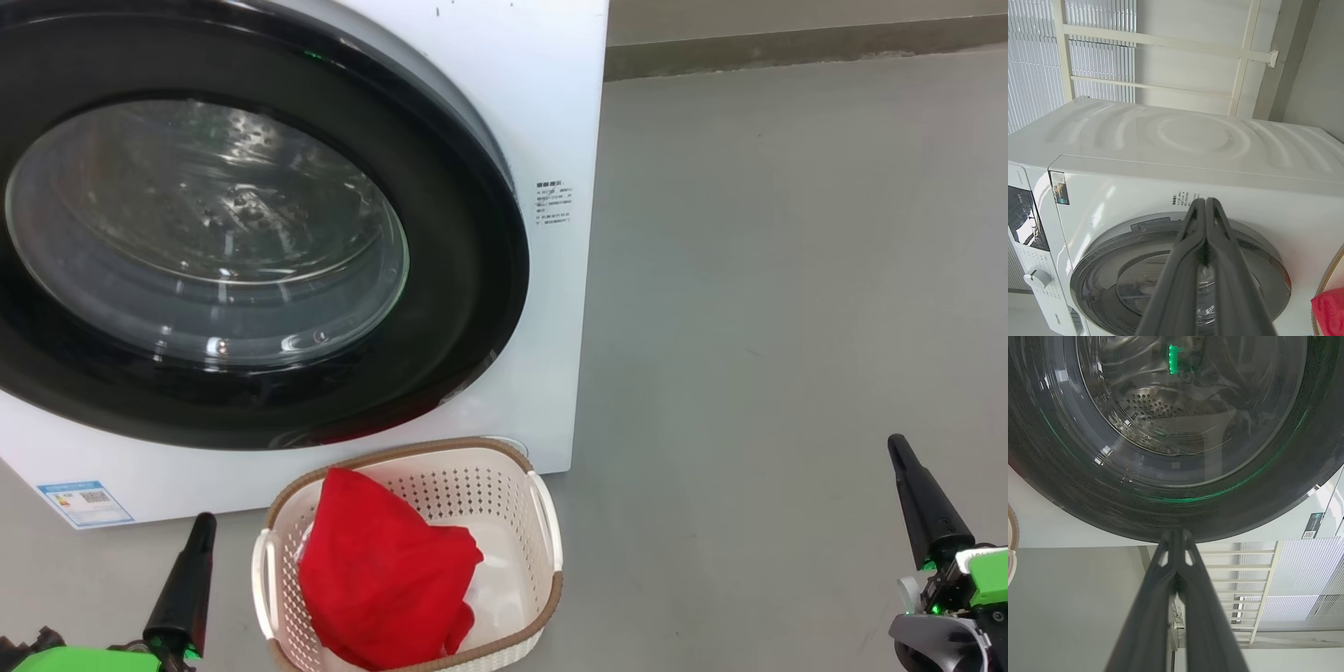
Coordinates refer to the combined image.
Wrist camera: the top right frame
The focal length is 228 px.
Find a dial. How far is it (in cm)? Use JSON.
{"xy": [1035, 278], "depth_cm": 49.3}
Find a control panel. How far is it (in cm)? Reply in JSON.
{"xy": [1018, 214], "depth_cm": 43.1}
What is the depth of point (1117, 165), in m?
0.410
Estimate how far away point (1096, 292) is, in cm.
48.8
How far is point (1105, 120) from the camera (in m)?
0.574
